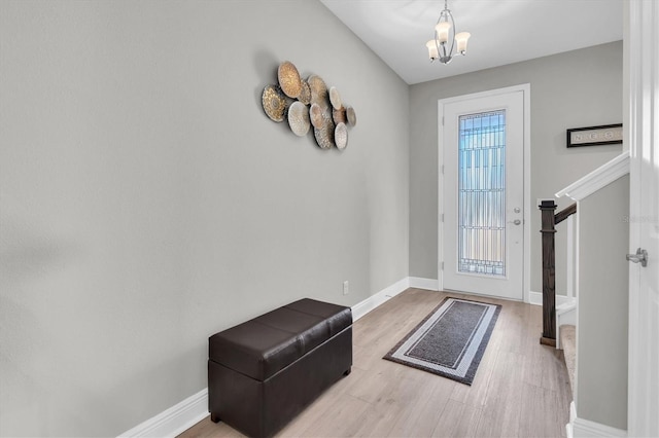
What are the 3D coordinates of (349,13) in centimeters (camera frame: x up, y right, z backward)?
(177, 17, -282)

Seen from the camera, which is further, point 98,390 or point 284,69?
point 284,69

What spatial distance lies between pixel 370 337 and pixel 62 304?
2.16 meters

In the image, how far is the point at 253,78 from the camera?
80.1 inches

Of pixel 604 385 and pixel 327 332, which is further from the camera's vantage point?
pixel 327 332

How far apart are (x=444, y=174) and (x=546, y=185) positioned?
1.10 metres

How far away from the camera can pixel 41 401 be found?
3.91 ft

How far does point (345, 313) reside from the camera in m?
2.08

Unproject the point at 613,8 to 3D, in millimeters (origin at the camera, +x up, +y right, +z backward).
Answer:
(1769, 2383, -2746)

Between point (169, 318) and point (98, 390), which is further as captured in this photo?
point (169, 318)

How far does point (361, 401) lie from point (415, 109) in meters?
3.64

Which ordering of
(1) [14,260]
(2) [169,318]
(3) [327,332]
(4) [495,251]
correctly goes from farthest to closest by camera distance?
(4) [495,251], (3) [327,332], (2) [169,318], (1) [14,260]

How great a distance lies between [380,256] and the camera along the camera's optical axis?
3.63 metres

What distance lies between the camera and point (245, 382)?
1542 mm

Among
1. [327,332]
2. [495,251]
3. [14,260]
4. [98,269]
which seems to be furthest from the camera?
[495,251]

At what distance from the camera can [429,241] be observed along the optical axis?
13.9 ft

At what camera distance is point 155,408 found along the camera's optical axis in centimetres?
154

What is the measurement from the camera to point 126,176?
4.68ft

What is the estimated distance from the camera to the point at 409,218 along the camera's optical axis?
4387 mm

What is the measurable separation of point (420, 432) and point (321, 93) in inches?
92.4

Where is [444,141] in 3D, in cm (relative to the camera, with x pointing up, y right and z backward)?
(98, 145, -413)

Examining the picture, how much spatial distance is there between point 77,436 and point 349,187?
7.93 feet

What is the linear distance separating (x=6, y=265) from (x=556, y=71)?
15.3 feet
